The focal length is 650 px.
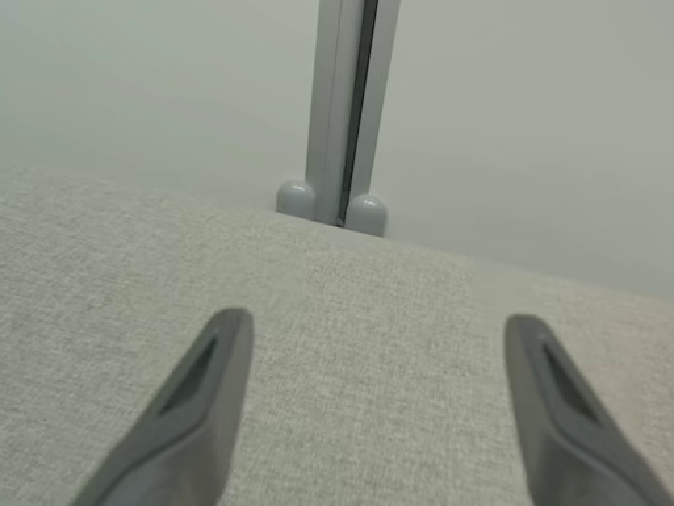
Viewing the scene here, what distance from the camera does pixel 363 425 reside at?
0.204 m

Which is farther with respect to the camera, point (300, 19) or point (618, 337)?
point (300, 19)

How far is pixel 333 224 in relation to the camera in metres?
0.654

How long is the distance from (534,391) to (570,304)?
22.7cm

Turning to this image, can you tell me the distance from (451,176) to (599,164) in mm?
130

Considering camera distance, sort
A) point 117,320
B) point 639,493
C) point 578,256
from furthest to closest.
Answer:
point 578,256 > point 117,320 > point 639,493

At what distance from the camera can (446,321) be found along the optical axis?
0.266 metres

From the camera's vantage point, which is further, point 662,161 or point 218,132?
point 218,132

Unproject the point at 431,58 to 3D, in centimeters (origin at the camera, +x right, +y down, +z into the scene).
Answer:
(7.9, -16.3, 54.4)

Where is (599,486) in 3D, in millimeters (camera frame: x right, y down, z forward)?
(31, 27, 72)

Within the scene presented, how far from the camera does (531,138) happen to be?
0.550 meters

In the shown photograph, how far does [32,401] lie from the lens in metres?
0.197

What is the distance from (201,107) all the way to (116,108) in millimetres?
90

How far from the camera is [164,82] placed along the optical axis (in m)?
0.615

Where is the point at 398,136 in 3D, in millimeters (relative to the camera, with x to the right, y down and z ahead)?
(56, -106, 585)

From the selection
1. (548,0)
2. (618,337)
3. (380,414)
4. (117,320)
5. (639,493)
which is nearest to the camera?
(639,493)

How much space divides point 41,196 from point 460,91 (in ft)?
1.155

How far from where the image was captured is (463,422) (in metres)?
0.211

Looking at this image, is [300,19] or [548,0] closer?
[548,0]

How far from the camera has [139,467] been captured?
0.076 m

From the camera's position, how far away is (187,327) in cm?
23.8

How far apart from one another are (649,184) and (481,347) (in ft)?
1.219
